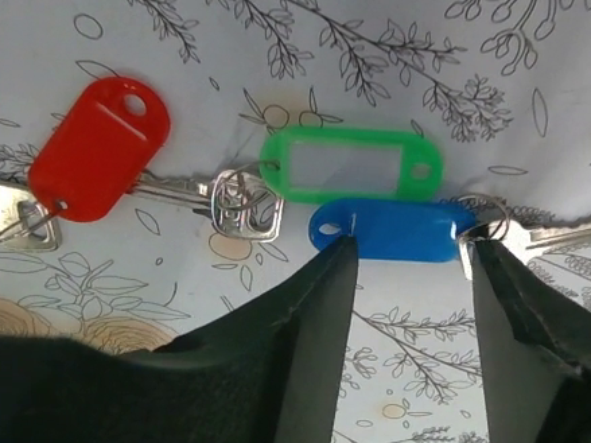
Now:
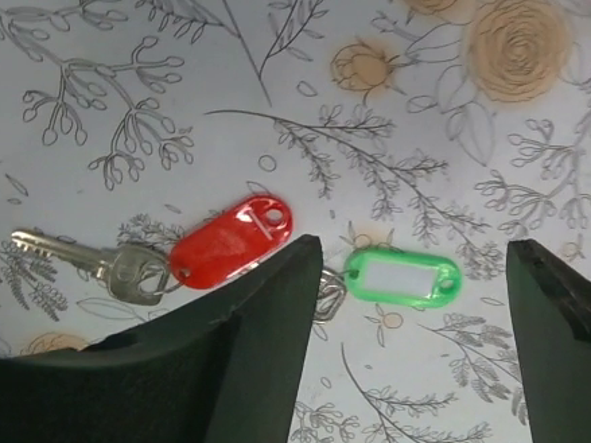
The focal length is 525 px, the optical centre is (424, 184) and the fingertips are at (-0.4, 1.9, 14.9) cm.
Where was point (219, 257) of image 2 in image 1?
[95, 178]
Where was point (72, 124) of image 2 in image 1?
out of view
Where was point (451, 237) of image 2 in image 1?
[407, 81]
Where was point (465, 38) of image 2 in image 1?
out of view
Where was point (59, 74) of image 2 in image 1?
out of view
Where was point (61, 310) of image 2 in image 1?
out of view
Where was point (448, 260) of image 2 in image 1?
[415, 128]
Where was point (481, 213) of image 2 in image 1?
[442, 30]
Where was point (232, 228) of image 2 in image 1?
[91, 134]
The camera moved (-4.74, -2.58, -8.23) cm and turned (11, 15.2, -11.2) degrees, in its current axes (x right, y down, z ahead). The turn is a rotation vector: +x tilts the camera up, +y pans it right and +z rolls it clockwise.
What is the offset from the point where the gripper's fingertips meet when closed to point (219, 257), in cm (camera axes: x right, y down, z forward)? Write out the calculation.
Match in image 1: (95, 178)
Lens distortion: small
Corrected for the turn = (95, 178) rotated by (-11, -15.2, 11.2) degrees = (-147, 194)
Disparity in x = -147 - 219 = -366 px
Pixels from centre = -147 - 424 = -571 px
Depth = (focal length · move right - pixels from centre · move ahead) / disparity = (525 · (-4.74) - (-571) · (-8.23)) / (-366) = (-2488.5 - 4699.33) / (-366) = -7187.83 / (-366) = 19.6 cm
Right of the camera = (x - centre x) · depth / focal length = (219 - 424) · 19.6 / 525 = -7.7 cm
Down from the camera = (y - centre y) · depth / focal length = (257 - 184) · 19.6 / 525 = 2.7 cm
Offset = (right, down, depth) - fingertips = (-7.7, 2.7, 19.6) - (-0.4, 1.9, 14.9) = (-7.3, 0.8, 4.7) cm
Would the fingertips close on that exact spot? no
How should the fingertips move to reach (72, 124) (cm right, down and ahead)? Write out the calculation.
Match in image 1: out of view, so can't triangulate
Depth by eye ≈ 17.1 cm
Right of the camera = (x - centre x) · depth / focal length = (72 - 424) · 17.1 / 525 = -11.5 cm
Down from the camera = (y - centre y) · depth / focal length = (124 - 184) · 17.1 / 525 = -2.0 cm
Offset = (right, down, depth) - fingertips = (-11.5, -2.0, 17.1) - (-0.4, 1.9, 14.9) = (-11.1, -3.9, 2.2) cm
Would the fingertips close on that exact spot? no
